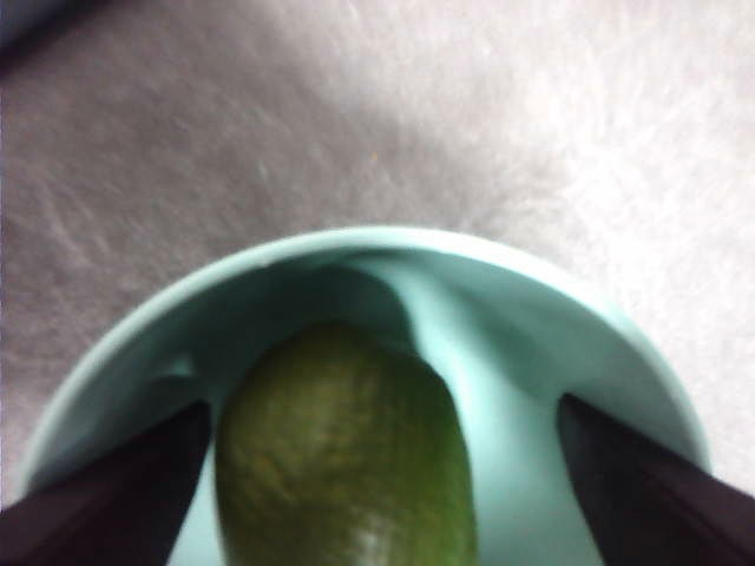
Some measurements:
### Is the bowl located at 520,307 left or right of the gripper, and by how much, in mm? Roughly is fine. Use a full sentence.
In the left-right direction, the bowl located at 520,307 is displaced from the claw by 30 mm to the right.

### What's the depth of the bowl located at 520,307 in this frame, in mm? Roughly is fine. Use a full sentence.
In camera coordinates, the bowl located at 520,307 has a depth of 125 mm.

### Would you say the end effector should go up or down, in its camera view, to point directly at the bowl located at 520,307? Use a full sentence.
Going by the hand-eye camera, the hand must shift toward the bowl located at 520,307 up.

